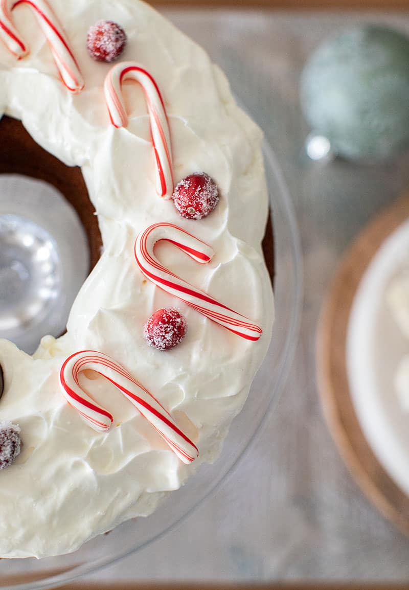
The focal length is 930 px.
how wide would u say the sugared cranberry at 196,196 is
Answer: 17 millimetres.
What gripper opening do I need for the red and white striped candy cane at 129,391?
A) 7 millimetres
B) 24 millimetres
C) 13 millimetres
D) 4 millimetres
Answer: B
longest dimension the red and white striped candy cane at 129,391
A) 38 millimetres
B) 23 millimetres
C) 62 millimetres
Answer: C
